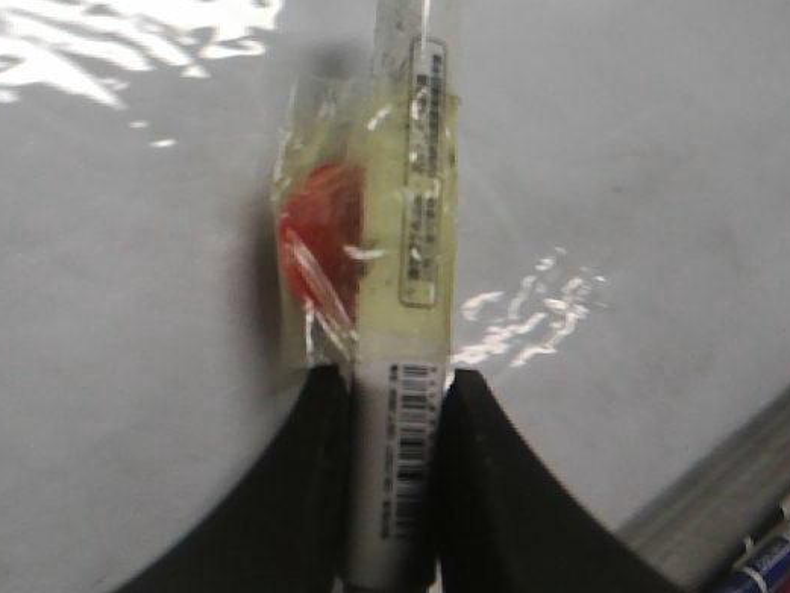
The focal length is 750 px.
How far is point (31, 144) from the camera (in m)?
0.12
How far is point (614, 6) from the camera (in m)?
0.22
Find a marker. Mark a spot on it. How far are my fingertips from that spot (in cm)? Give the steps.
Where the fingertips would meet: pixel (395, 423), depth ≈ 11.6 cm
Marker: pixel (402, 149), depth ≈ 10.5 cm
Ahead = object depth - fingertip depth = 10.5 - 11.6 = -1.1 cm
Right of the fingertips ≈ 0.1 cm
Down from the fingertips ≈ -4.2 cm
Total distance = sqrt(ahead^2 + right^2 + down^2) = sqrt((-1.1)^2 + 0.1^2 + (-4.2)^2) = 4.3 cm
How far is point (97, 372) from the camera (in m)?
0.12
